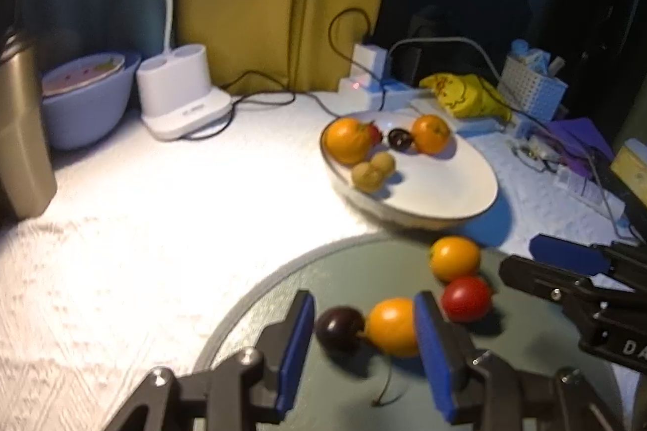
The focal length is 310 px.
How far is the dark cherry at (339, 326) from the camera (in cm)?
16.2
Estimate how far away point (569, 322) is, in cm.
20.7
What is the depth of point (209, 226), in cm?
20.9
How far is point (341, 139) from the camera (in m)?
0.265
